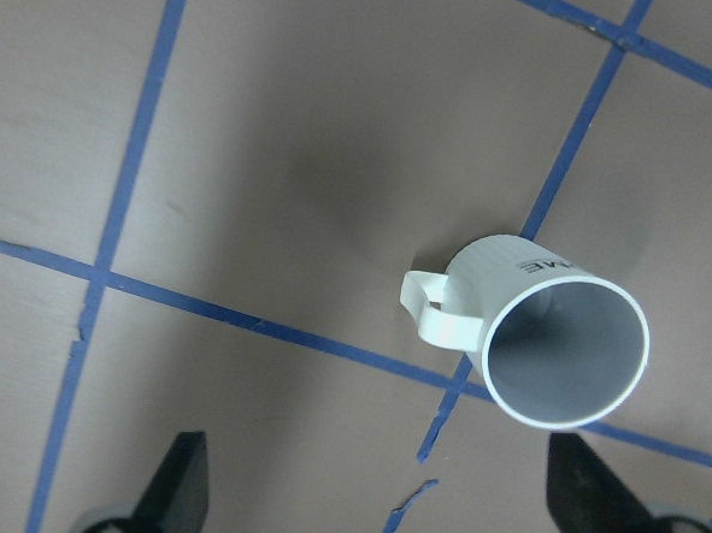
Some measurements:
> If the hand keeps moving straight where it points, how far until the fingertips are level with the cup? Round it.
Only counting the approach direction, the cup is forward of the fingertip plane by 8 inches.
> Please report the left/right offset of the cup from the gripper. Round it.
Seen from the wrist camera, the cup is offset from the fingertips by 5 inches right.
